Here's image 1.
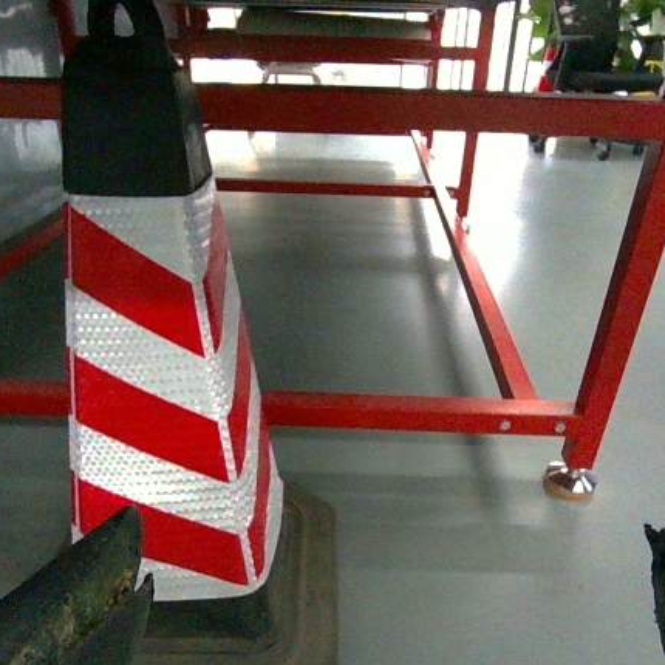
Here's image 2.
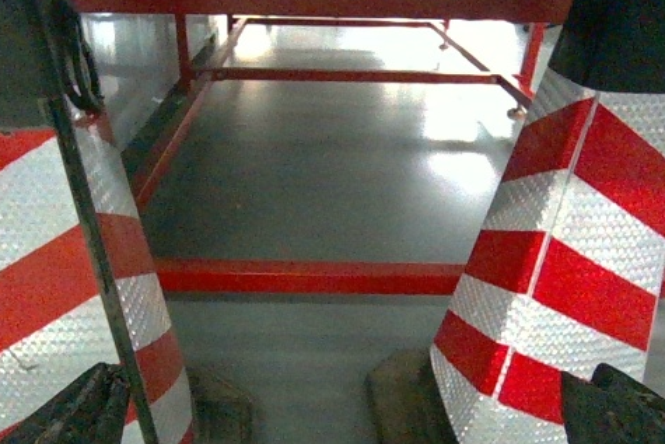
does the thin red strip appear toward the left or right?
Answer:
Right.
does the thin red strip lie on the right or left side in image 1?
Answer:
Left.
